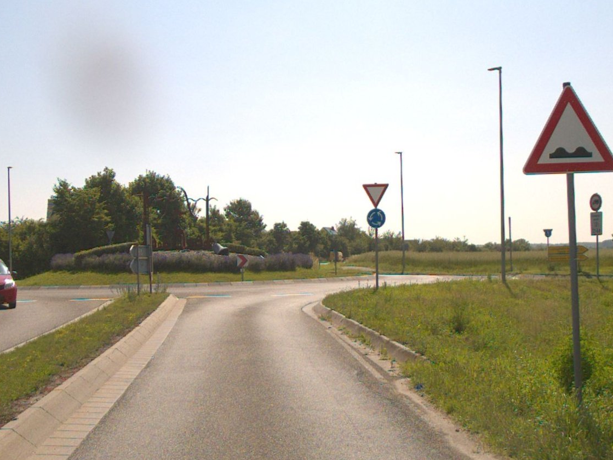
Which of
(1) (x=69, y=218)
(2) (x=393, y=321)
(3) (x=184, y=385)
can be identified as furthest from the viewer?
(1) (x=69, y=218)

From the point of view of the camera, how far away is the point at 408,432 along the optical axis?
21.9ft

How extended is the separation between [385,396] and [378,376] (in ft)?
4.22

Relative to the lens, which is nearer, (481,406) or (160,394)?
(481,406)

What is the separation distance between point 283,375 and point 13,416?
399 cm

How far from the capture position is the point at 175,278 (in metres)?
41.2

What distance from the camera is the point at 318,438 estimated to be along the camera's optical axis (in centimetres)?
636

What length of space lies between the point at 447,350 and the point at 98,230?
213 ft

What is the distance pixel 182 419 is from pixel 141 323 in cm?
964

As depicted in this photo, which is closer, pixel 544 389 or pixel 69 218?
pixel 544 389

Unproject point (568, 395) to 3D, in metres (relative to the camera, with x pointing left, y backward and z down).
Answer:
(-1.87, -6.37, 1.13)

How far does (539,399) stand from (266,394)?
2530mm

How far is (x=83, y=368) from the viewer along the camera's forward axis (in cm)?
924

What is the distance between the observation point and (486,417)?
7061 millimetres

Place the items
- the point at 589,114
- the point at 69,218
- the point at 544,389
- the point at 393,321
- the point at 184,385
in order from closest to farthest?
the point at 544,389
the point at 589,114
the point at 184,385
the point at 393,321
the point at 69,218

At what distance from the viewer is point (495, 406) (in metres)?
7.45

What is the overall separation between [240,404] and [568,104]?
3810mm

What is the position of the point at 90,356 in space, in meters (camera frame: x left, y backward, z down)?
(2.52, -10.20, 1.41)

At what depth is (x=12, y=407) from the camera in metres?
6.56

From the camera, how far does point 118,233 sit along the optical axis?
77.7 m

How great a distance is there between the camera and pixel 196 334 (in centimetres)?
1595

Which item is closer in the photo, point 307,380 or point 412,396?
point 412,396

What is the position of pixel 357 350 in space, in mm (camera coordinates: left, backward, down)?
(-729, -12701, 1644)
